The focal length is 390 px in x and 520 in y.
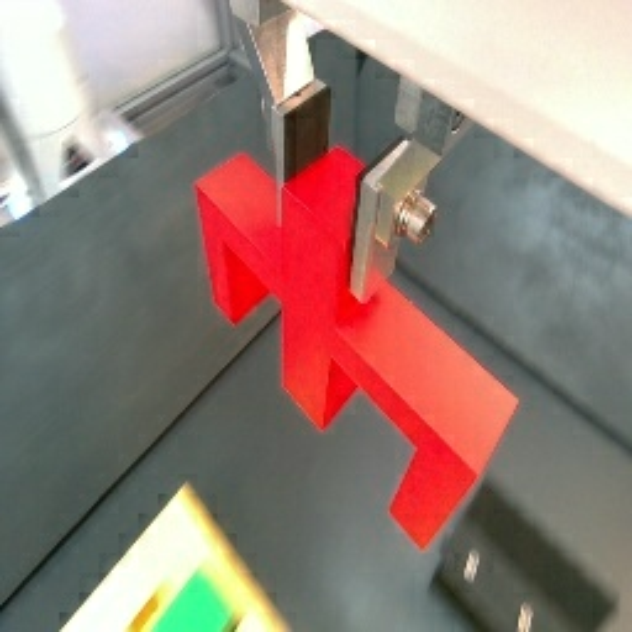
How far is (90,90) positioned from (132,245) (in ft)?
1.662

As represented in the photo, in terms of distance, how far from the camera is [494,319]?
47.8cm

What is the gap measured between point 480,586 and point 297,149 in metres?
0.344

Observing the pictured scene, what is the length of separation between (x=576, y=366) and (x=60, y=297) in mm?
548

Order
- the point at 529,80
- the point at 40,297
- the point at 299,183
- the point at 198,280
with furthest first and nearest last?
the point at 198,280
the point at 40,297
the point at 299,183
the point at 529,80

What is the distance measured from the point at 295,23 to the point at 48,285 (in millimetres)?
339

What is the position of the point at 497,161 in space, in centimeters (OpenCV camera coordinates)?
(23.6, -14.7, 48.0)

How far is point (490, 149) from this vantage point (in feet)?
1.588

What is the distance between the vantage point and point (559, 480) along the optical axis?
15.73 inches

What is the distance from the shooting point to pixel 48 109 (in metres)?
0.432

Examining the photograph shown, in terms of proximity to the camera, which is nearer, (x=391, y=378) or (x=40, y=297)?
(x=391, y=378)

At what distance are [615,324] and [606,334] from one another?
1.2cm

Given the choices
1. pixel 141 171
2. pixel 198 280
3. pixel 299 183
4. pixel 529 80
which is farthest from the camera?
pixel 198 280

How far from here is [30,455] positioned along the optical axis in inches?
13.87

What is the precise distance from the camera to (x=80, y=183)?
0.375 metres

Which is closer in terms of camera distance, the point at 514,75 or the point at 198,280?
the point at 514,75

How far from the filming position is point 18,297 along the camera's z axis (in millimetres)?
348

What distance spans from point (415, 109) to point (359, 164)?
5.0cm

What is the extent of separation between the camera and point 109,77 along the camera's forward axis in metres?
0.768

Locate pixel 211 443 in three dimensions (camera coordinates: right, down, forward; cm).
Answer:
(-10.6, 10.2, 42.1)

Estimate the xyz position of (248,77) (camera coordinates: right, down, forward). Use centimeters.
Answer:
(-7.4, -22.3, 47.4)

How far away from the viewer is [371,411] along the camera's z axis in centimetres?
44.0

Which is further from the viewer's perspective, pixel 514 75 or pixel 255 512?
pixel 255 512
